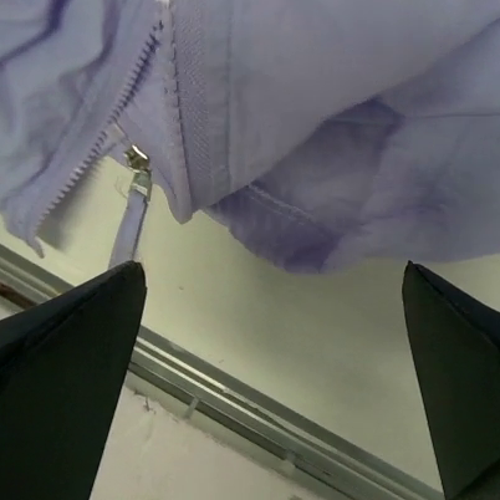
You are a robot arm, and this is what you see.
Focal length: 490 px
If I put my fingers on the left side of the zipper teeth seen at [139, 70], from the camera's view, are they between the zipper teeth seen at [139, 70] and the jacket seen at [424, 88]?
no
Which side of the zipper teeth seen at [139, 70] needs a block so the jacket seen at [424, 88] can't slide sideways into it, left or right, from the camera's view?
right
